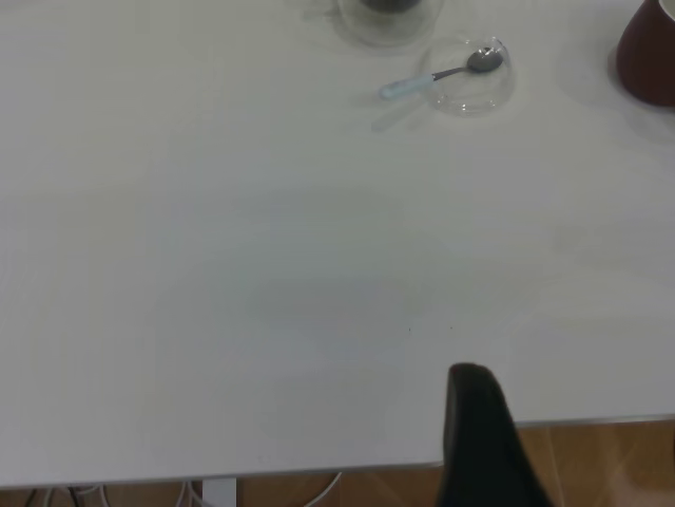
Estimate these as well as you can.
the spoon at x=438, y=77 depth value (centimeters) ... 58.7
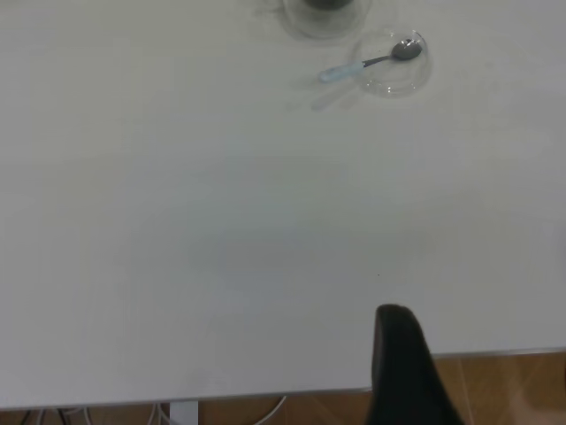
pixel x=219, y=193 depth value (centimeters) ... 51.9
